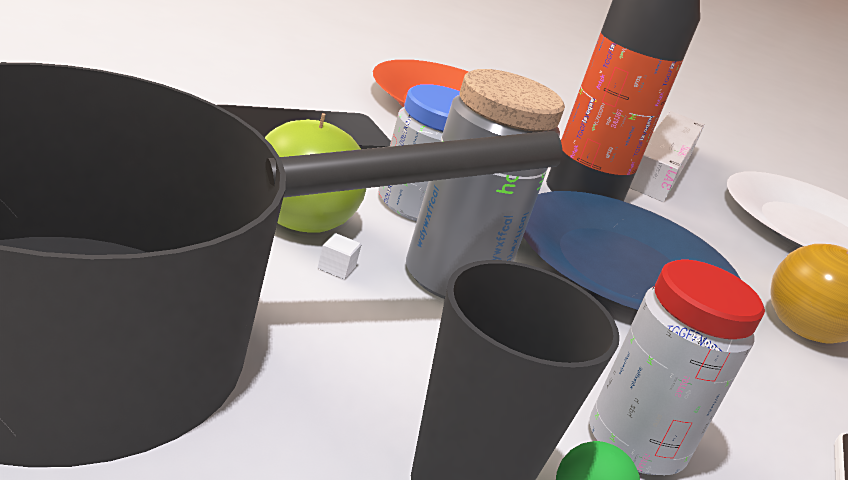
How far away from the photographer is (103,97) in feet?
1.651

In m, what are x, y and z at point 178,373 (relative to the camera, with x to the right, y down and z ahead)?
(-0.113, 0.062, 0.400)

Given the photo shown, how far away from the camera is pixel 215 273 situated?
38.2 cm

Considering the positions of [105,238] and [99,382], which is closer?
[99,382]

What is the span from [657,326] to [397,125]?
0.960 feet

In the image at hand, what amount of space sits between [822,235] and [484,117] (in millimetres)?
517

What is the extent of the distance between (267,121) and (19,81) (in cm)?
29.7

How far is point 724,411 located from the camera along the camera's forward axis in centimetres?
57.3

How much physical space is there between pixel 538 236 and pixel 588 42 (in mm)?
768

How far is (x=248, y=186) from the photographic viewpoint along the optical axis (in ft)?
1.605

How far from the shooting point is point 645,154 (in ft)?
2.822

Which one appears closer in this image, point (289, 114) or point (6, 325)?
point (6, 325)

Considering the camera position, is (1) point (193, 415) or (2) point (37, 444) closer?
(2) point (37, 444)

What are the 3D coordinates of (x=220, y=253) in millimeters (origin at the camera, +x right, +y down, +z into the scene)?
(-89, 6, 378)

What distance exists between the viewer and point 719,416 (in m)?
0.566

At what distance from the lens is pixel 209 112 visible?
498 millimetres

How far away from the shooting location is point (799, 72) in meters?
1.613
